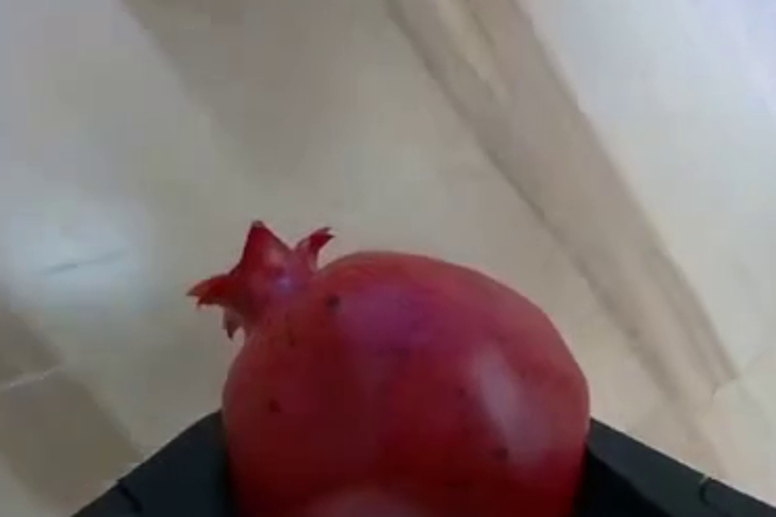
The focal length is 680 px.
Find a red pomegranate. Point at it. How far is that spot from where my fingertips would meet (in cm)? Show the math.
Where the fingertips would meet: pixel (406, 431), depth ≈ 10.9 cm
Red pomegranate: pixel (407, 401), depth ≈ 7.6 cm
Ahead = object depth - fingertip depth = 7.6 - 10.9 = -3.3 cm
Right of the fingertips ≈ -0.3 cm
Down from the fingertips ≈ -0.9 cm
Straight-line distance = √(ahead² + right² + down²) = √((-3.3)² + (-0.3)² + (-0.9)²) = 3.4 cm
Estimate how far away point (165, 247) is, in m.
0.118
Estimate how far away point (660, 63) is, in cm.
12.5
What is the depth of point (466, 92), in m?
0.121
